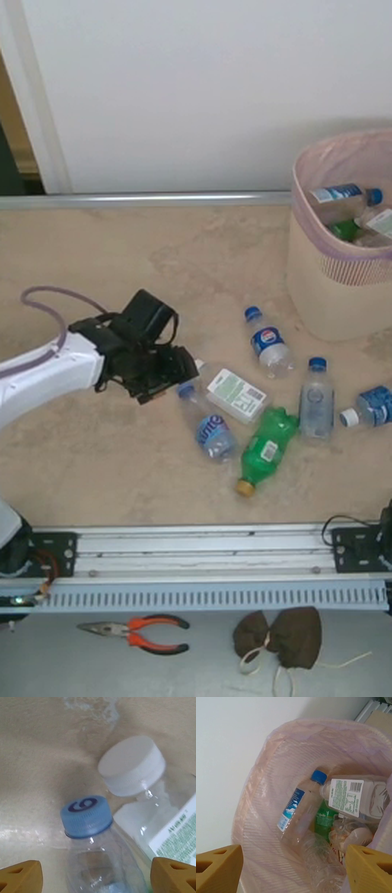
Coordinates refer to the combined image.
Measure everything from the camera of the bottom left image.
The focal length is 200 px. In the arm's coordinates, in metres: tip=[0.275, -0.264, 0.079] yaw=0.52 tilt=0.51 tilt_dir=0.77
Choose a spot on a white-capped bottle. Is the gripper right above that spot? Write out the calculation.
White-capped bottle: at (162, 811)
Spot straight below the gripper: (68, 835)
Offset right in the picture ≈ 0.067 m
Offset up in the picture ≈ 0.006 m
Picture right, in the arm's axes = (cos(yaw), sin(yaw)) = (cos(0.52), sin(0.52)) = (0.868, 0.497)
Picture up, in the arm's axes = (-sin(yaw), cos(yaw)) = (-0.497, 0.868)
Move = offset right * picture right + offset up * picture up = 0.067 * (0.868, 0.497) + 0.006 * (-0.497, 0.868) = (0.055, 0.039) m
Goal = tip + move = (0.275, -0.264) + (0.055, 0.039) = (0.330, -0.225) m
Length of the move = sqrt(0.055^2 + 0.039^2) = 0.067 m
Lined up (within 0.02 m)? 0.067 >= 0.02, so no
